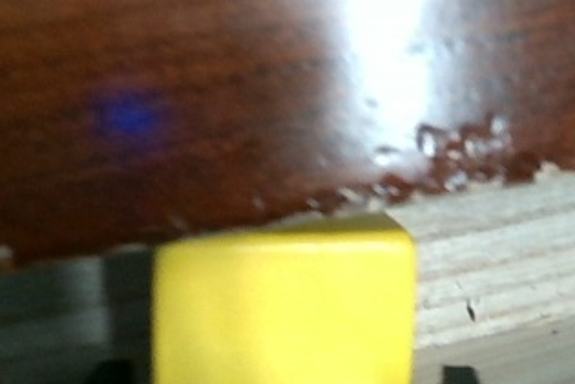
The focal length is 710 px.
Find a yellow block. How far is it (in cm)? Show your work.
Position in the image: (283, 333)
Edge pixels: (154, 366), (410, 340)
Size in the image = √((410 − 154)² + (366 − 340)²) = 257 px
Actual size ≈ 4.8 cm
Depth = focal length × actual size / size in the image = 710 × 4.8 / 257 = 13.3 cm
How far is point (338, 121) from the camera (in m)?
0.09
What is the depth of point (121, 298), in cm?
17.2
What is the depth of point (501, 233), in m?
0.19
